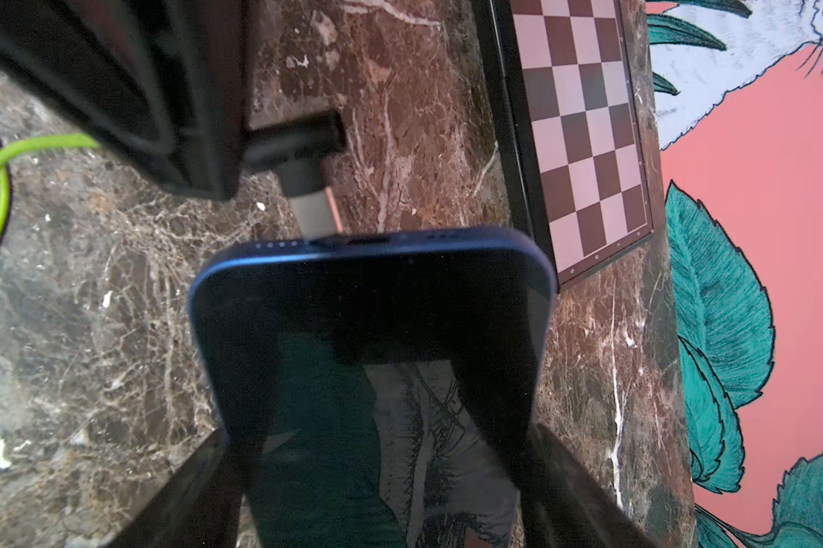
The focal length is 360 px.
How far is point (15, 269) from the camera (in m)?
0.132
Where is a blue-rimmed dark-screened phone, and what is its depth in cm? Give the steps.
Location: (370, 343)
Opposite edges: (212, 390), (534, 386)
Size in pixels = sqrt((534 - 212)**2 + (390 - 386)**2) = 322 px
Real size ~ 6.7 cm
Depth = focal length * real size / size in pixels = 360 * 6.7 / 322 = 7.5 cm
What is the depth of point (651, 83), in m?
0.380
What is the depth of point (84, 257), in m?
0.142
